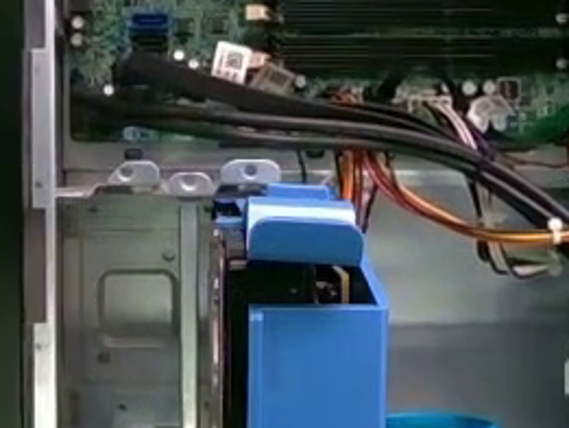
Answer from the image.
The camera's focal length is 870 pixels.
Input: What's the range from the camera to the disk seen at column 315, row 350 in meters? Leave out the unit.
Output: 0.124
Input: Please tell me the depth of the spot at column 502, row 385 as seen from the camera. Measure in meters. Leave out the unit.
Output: 0.419
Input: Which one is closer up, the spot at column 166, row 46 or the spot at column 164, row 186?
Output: spot at column 164, row 186
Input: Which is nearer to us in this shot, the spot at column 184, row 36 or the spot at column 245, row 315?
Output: spot at column 245, row 315
